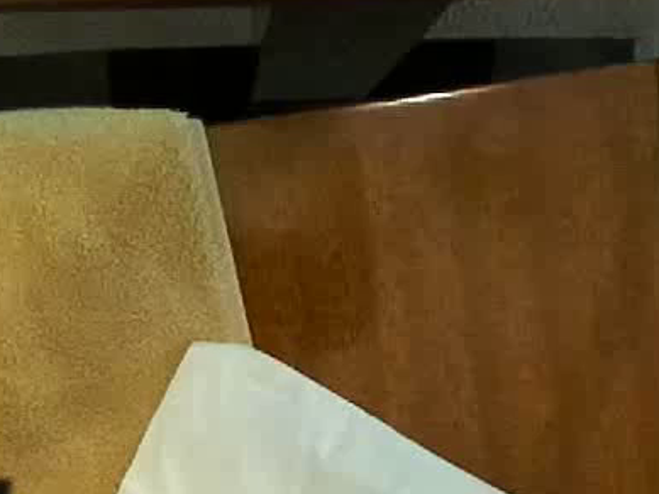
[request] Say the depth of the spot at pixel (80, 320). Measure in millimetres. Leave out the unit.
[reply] 510
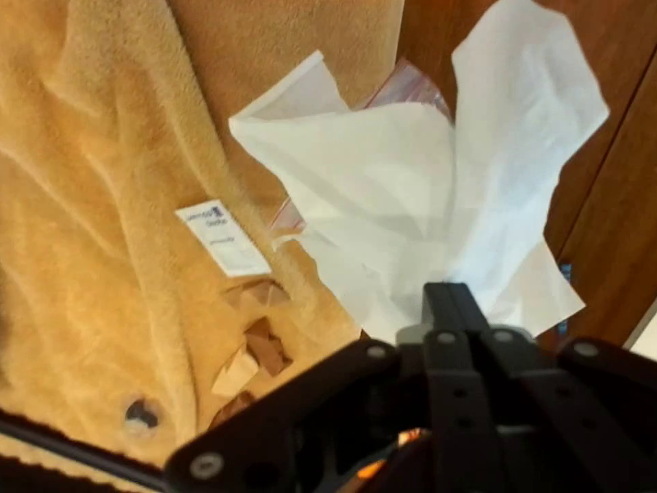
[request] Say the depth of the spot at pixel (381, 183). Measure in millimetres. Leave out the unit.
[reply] 170
